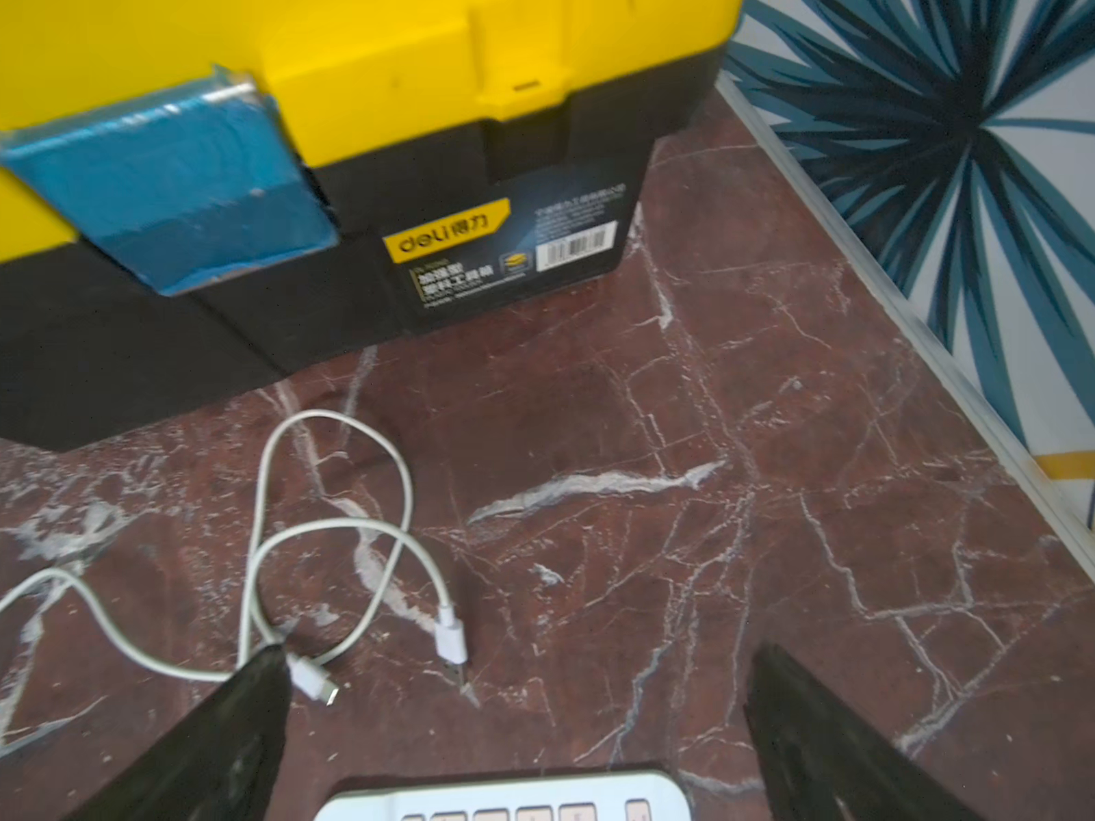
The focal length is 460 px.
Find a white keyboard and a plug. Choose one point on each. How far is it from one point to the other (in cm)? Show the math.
White keyboard: pixel (606, 796), depth ≈ 18.3 cm
Plug: pixel (310, 676), depth ≈ 19.7 cm
Gap in the image plane ≈ 12.9 cm
Depth gap = 19.7 - 18.3 = 1.4 cm
Total distance = sqrt(gap in the image plane^2 + depth gap^2) = sqrt(12.9^2 + 1.4^2) = 13.0 cm
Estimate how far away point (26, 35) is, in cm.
10.4
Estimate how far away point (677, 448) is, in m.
0.24
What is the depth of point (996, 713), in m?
0.19
